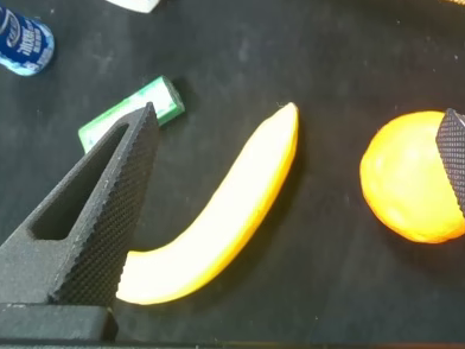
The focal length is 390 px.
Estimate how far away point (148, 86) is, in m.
0.285
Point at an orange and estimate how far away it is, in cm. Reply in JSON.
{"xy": [407, 178], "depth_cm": 19.5}
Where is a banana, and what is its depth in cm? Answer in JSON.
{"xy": [224, 217], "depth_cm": 23.7}
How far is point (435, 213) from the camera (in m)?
0.193
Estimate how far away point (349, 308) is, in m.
0.240
